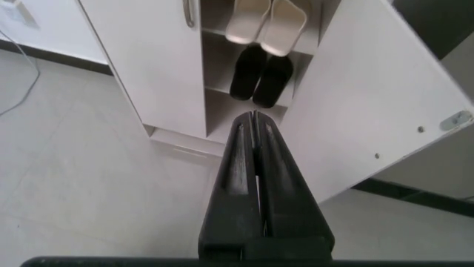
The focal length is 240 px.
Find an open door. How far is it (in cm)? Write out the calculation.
Pixel: (370, 111)
Edges: (328, 26), (399, 161)
Apparent span = sqrt((399 - 328)**2 + (161 - 26)**2) = 153 px
Actual span ~ 28.2 cm
Distance = focal length * actual span / apparent span = 240 * 28.2 / 153 = 44.2 cm
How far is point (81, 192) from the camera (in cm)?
101.6
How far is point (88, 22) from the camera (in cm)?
57.3
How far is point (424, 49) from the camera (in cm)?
29.5
